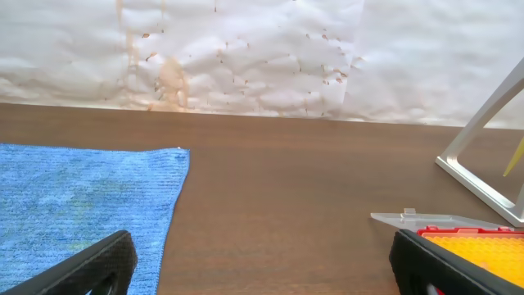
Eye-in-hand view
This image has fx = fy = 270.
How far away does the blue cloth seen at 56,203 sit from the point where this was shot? 33.0cm or so.
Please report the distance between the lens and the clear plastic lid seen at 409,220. Roughly 35.7cm.
